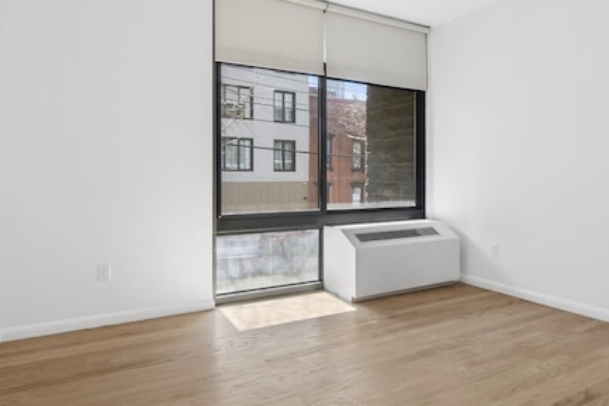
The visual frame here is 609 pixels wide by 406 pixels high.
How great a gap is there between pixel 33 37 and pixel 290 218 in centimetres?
218

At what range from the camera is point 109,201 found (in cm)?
322

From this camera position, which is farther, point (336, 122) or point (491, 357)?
point (336, 122)

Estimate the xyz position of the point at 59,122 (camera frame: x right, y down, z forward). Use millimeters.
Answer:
(-1555, -524, 3065)

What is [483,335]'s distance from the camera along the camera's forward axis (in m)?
2.85

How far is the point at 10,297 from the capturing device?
3.02m

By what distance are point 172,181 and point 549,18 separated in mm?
3126

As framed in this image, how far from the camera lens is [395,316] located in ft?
10.7

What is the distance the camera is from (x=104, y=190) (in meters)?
3.20

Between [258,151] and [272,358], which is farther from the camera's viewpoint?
[258,151]

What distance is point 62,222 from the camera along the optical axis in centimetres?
311

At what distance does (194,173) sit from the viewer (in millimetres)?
3469

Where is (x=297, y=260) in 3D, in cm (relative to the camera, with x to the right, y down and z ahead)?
(-5, 51, 410)

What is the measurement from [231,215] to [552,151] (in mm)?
2576

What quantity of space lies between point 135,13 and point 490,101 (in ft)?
9.57

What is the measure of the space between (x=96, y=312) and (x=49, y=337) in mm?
287

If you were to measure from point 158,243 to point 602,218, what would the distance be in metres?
3.16

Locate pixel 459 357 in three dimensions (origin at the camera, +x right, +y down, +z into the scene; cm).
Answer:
(87, 87, 251)

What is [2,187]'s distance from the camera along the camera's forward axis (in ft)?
9.68

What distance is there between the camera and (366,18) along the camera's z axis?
4.05 metres

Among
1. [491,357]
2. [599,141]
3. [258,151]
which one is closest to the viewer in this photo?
[491,357]

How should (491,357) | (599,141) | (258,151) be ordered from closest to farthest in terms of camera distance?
1. (491,357)
2. (599,141)
3. (258,151)

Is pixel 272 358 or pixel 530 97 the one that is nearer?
pixel 272 358
